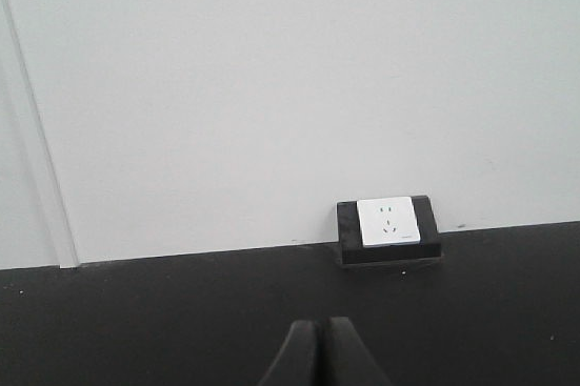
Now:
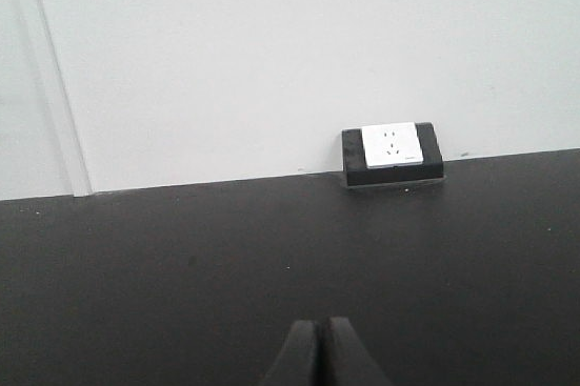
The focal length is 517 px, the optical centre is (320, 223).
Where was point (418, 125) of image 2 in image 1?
[414, 199]
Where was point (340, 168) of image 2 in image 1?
[335, 240]
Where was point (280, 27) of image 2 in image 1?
[275, 103]
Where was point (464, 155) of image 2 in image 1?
[461, 226]
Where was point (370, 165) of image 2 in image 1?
[365, 244]
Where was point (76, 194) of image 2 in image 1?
[62, 265]
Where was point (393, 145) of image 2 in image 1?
[389, 222]
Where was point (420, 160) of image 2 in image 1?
[417, 239]
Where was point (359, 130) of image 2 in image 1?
[354, 204]
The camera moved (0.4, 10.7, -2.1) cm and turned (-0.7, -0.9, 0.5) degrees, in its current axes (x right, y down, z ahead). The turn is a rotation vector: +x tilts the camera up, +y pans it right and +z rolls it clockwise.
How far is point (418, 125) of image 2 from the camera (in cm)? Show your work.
Match in image 1: (414, 199)
Lens distortion: small
Without the rotation = (414, 199) rotated by (0.7, 0.9, -0.5) degrees = (422, 192)
Shift in y = 192 − 125 = 67 px
Pixels from centre = 192 − 223 = -31 px
Depth = (focal length × move down − pixels from centre × move ahead) ÷ shift = (517 × 10.7 − (-31) × (-2.1)) ÷ 67 = (5531.9 − 65.1) ÷ 67 = 5466.8 ÷ 67 = 81.6 cm
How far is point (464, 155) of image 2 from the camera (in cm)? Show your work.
Match in image 1: (461, 226)
Lens distortion: small
Without the rotation = (461, 226) rotated by (0.7, 0.9, -0.5) degrees = (470, 218)
Shift in y = 218 − 155 = 63 px
Pixels from centre = 218 − 223 = -5 px
Depth = (focal length × move down − pixels from centre × move ahead) ÷ shift = (517 × 10.7 − (-5) × (-2.1)) ÷ 63 = (5531.9 − 10.5) ÷ 63 = 5521.4 ÷ 63 = 87.6 cm
